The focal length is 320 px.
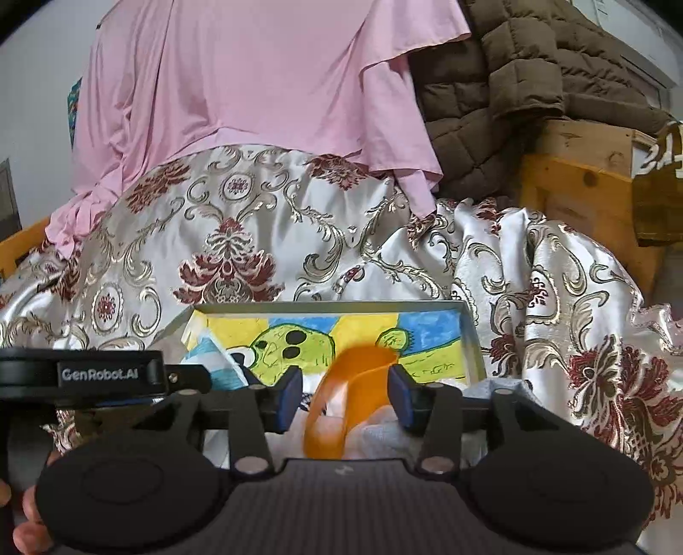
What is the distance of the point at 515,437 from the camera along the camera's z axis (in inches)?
2.39

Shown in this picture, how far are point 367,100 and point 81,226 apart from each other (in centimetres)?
69.4

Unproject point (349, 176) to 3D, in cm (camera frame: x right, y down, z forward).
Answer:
(0.6, -20.4, 50.8)

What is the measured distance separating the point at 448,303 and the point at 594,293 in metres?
0.157

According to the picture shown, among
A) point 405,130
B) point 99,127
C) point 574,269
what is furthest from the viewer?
point 99,127

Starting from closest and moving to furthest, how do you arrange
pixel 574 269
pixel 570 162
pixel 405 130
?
pixel 574 269
pixel 570 162
pixel 405 130

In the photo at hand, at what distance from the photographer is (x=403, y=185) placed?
536 millimetres

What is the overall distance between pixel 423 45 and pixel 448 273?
1.424 feet

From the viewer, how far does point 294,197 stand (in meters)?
0.461

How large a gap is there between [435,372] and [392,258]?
7.33 inches

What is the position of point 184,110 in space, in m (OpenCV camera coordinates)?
(-0.472, -0.545, 0.720)

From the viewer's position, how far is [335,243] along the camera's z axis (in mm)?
446

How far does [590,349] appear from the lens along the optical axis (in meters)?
0.202

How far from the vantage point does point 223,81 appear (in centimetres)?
66.8

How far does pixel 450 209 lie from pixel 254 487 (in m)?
0.555

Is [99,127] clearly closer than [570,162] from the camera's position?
No

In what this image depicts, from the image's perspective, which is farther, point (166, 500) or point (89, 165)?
point (89, 165)

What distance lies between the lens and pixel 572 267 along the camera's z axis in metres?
0.265

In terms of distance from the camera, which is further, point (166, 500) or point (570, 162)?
point (570, 162)

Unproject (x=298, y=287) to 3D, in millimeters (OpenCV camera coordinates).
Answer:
(-66, -13, 438)

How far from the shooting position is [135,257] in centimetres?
40.9

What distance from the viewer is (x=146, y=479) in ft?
0.143

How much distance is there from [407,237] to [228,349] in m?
0.283
